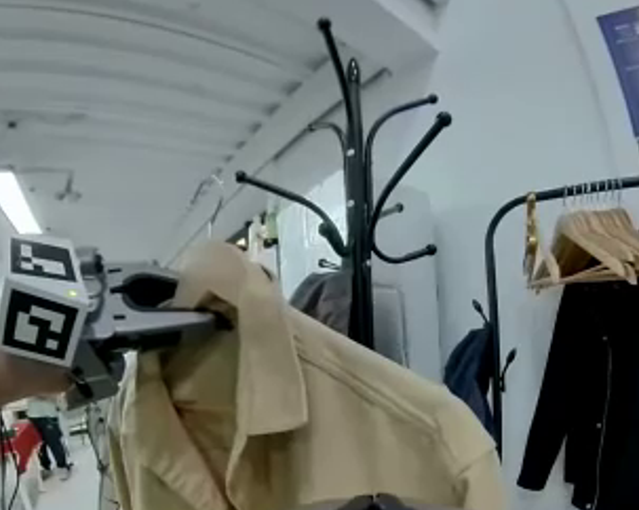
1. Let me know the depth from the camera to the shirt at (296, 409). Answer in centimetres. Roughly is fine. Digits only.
19
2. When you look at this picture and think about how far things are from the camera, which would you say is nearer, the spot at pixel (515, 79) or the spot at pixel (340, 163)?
spot at pixel (515, 79)
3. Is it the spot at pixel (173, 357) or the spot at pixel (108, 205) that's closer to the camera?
spot at pixel (173, 357)
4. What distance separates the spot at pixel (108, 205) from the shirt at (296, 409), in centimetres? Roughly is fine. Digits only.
366
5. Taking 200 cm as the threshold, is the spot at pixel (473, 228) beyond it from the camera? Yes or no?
no
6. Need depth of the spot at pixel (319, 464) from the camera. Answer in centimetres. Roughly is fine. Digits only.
19
